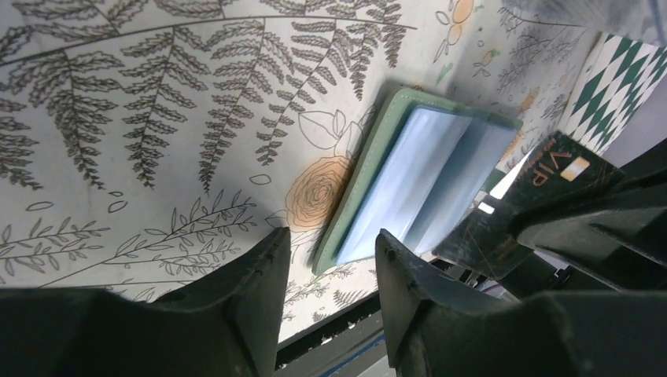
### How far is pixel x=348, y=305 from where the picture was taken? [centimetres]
25.9

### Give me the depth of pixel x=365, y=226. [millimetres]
180

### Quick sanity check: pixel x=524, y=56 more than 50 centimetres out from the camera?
no

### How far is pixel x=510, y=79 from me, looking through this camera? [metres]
0.206

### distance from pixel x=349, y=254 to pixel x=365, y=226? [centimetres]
1.9

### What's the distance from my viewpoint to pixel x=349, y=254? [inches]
7.4

